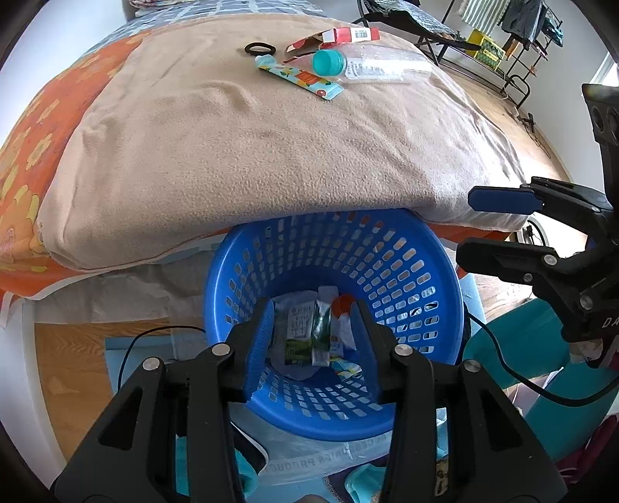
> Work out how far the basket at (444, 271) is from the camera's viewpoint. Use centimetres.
23.3 cm.
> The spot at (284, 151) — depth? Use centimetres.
17.4 cm.
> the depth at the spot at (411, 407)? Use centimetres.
4.9 cm.
